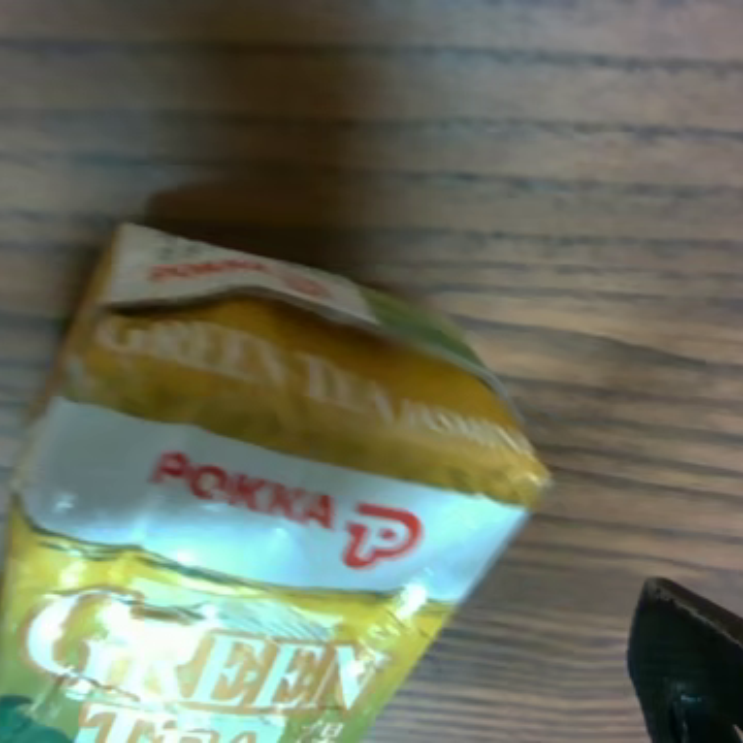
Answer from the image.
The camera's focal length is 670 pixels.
in gripper frame, up/down to the packet? No need to be exact.
About 3 centimeters up.
